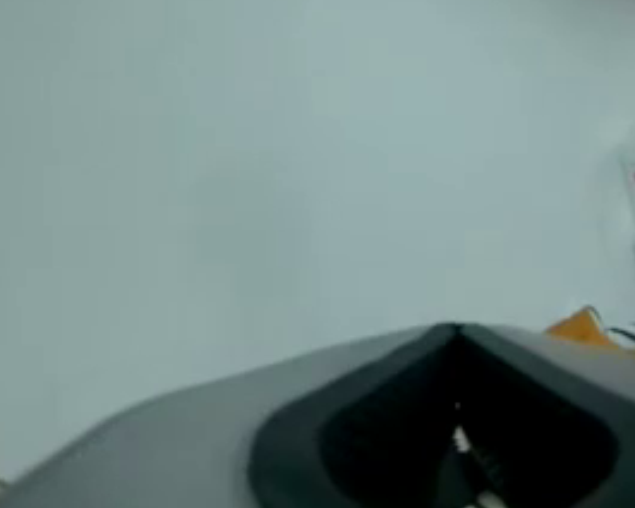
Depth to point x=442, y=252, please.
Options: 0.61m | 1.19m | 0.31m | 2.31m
1.19m

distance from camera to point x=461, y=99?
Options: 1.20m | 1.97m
1.20m

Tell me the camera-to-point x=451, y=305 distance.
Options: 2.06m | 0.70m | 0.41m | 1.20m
1.20m

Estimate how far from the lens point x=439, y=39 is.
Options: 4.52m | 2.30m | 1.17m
1.17m

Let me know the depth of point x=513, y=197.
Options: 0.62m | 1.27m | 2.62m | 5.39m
1.27m

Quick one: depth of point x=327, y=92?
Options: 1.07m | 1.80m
1.07m

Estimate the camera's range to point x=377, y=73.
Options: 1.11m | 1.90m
1.11m

